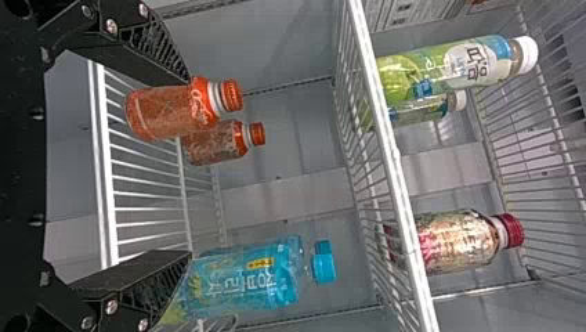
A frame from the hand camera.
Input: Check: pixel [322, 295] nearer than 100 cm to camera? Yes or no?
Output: yes
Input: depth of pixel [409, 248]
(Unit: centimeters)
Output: 27.5 cm
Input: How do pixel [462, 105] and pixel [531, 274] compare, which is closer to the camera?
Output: pixel [462, 105]
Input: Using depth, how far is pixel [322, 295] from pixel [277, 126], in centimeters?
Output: 36.3 cm
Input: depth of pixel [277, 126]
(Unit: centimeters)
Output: 66.1 cm
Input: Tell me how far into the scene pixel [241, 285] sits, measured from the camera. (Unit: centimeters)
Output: 31.2 cm
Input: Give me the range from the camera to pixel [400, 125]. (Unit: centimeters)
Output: 48.2 cm
